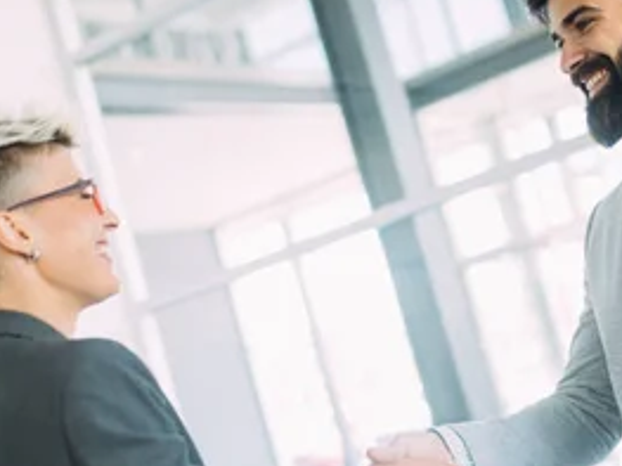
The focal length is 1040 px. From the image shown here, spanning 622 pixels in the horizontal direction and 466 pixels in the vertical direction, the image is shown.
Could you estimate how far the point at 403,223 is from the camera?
11.4 ft

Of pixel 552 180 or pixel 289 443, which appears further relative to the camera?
pixel 289 443

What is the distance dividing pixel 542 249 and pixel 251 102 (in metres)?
1.35

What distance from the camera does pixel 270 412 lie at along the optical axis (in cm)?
395

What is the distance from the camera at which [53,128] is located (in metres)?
1.65

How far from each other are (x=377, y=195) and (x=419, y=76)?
424 mm

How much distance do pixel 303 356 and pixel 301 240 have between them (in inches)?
17.2

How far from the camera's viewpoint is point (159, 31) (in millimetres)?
4078

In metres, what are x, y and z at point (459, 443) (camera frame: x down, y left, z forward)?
(0.40, -0.28, 1.93)

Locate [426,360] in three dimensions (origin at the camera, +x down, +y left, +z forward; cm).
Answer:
(44, -40, 352)

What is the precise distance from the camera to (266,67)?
3.90 meters

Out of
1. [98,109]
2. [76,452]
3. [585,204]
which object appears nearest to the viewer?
[76,452]

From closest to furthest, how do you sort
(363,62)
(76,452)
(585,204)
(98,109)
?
1. (76,452)
2. (585,204)
3. (363,62)
4. (98,109)

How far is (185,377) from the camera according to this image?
4121 millimetres

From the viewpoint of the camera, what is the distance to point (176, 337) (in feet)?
13.5

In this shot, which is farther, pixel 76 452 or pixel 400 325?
pixel 400 325

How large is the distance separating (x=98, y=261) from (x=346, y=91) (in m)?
2.15

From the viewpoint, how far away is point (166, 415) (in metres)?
1.40

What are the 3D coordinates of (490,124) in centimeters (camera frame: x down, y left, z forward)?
(-33, -55, 320)

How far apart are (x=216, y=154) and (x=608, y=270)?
262 cm

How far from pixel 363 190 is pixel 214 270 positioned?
2.40 feet

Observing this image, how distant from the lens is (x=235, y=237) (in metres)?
3.93

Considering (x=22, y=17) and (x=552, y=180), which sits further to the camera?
(x=22, y=17)
